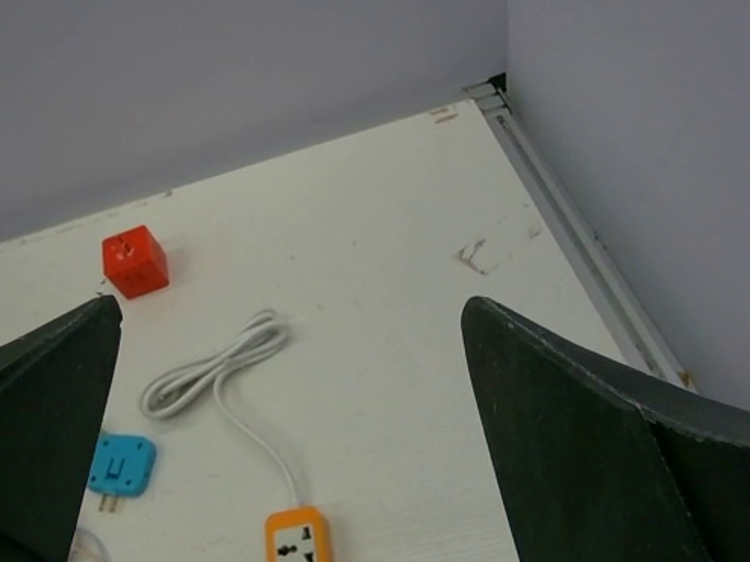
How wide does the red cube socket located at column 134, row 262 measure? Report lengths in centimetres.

7 centimeters

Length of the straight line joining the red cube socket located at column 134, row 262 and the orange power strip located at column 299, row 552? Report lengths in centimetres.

37 centimeters

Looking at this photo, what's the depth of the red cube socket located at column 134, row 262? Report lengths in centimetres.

70 centimeters

